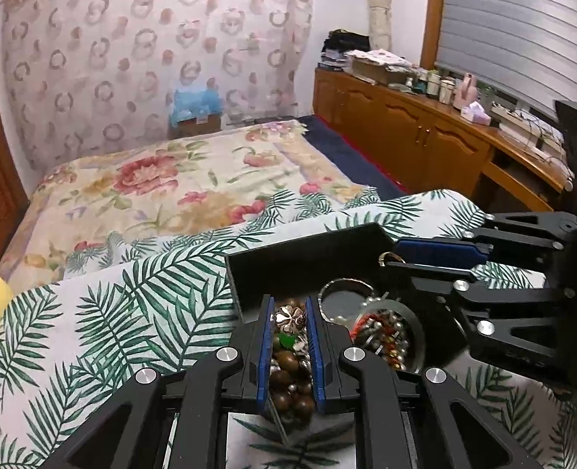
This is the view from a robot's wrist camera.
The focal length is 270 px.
Between the point at (323, 282) and the point at (402, 279), the lens is nearest to the point at (402, 279).
The point at (243, 290) lies at roughly 19.6 cm from the camera.
The distance between the camera and the point at (73, 257) comes out to 56.5 cm.
Behind the point at (503, 320), at a greater camera distance, sits the point at (390, 192), by 79.7 cm.
The segment joining the point at (402, 279) and the point at (377, 345) has a length of 6.6 cm.
From the viewpoint of this photo, the point at (377, 345) is 17.4 cm away.
The distance from the point at (73, 257) to the point at (390, 192) is 103.5 cm.
The point at (503, 320) and the point at (323, 282) sit about 15.7 cm from each other.
